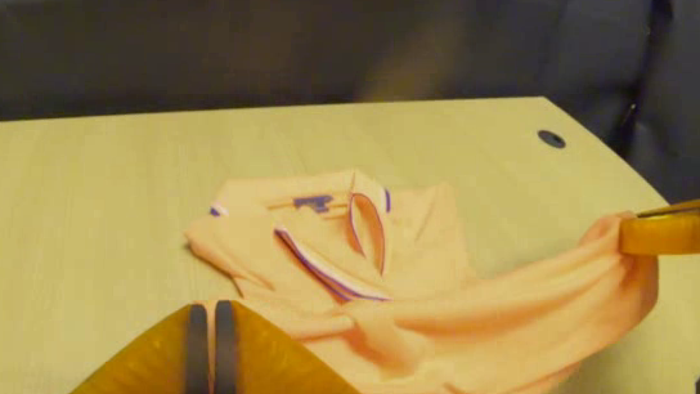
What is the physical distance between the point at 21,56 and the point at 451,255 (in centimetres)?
58.6

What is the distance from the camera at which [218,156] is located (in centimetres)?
45.2

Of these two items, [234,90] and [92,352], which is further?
[234,90]

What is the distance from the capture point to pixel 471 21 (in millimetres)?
619

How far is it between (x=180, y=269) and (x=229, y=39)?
356mm

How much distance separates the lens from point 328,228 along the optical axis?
37.7cm

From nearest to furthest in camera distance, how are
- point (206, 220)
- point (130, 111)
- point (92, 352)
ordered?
point (92, 352), point (206, 220), point (130, 111)

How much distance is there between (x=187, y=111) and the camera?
1.703ft

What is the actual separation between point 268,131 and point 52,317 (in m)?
0.361

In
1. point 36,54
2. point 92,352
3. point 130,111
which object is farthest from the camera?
point 130,111

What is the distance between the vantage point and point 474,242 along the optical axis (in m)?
0.423

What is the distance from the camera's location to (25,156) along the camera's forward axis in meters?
0.366

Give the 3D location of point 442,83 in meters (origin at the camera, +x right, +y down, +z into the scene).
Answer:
(0.168, -0.210, 0.679)

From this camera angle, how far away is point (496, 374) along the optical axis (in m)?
0.269

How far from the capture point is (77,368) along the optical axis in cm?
22.2

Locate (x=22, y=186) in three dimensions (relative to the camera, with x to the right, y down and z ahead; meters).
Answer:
(-0.337, 0.000, 0.332)

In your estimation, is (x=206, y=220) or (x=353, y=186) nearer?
(x=206, y=220)

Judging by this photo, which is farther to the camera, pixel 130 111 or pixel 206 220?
pixel 130 111

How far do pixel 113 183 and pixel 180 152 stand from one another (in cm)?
9.3

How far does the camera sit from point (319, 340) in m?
0.267

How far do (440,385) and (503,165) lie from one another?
1.257ft

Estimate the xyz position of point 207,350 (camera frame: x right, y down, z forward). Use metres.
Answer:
(-0.037, 0.053, 0.109)

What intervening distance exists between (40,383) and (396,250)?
313 mm
